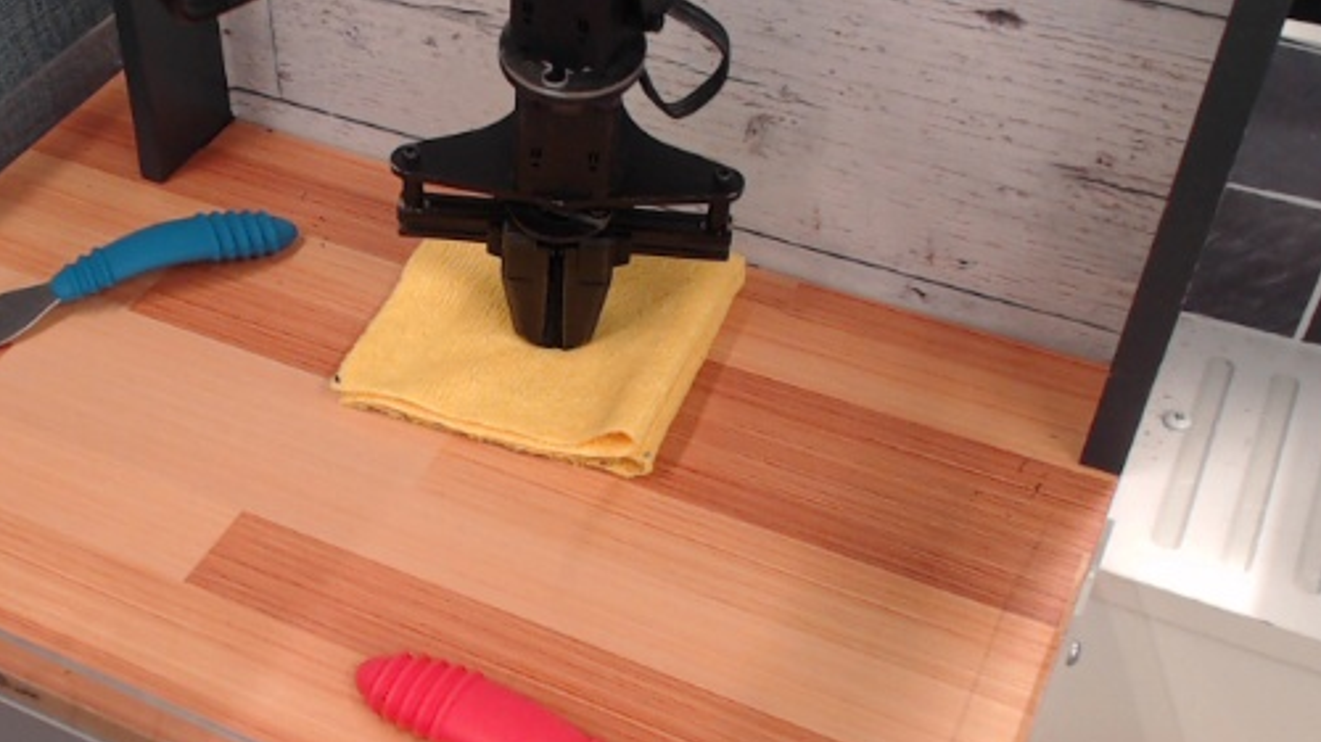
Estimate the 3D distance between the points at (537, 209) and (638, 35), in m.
0.07
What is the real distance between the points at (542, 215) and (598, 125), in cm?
4.8
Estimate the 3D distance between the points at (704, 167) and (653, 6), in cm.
6.7
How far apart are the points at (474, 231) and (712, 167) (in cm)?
7.3
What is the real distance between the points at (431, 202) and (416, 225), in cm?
0.9
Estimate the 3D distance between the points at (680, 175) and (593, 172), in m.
0.03
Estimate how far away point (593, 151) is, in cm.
44.8
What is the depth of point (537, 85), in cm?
42.4
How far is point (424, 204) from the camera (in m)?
0.48
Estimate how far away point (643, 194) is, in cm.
46.3
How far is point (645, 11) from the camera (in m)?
0.41
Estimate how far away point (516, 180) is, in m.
0.47
